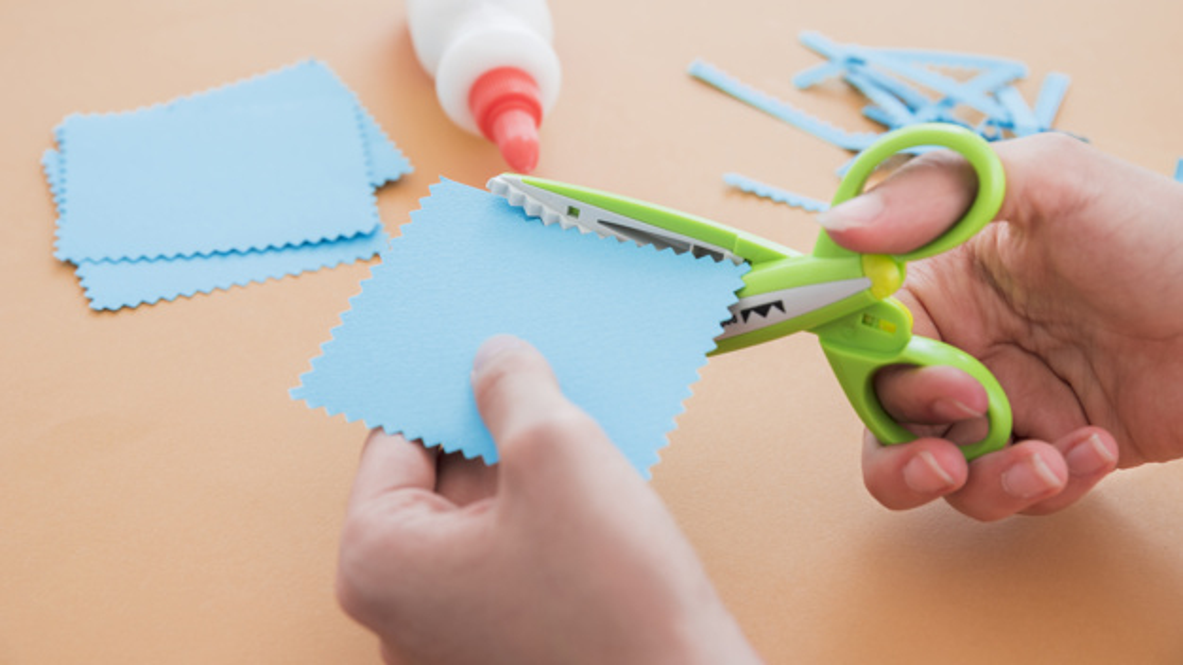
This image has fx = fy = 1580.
length (the pinking shears at pixel column 811, row 276) ... 146 mm
the metal scissor blade at pixel column 600, row 220 length ... 73 mm
distance the bottle nozzle at pixel column 509, row 114 to the green scissor handle at pixel column 892, row 318 ... 169 mm
the green scissor handle at pixel column 892, row 318 longest dimension ... 85 mm
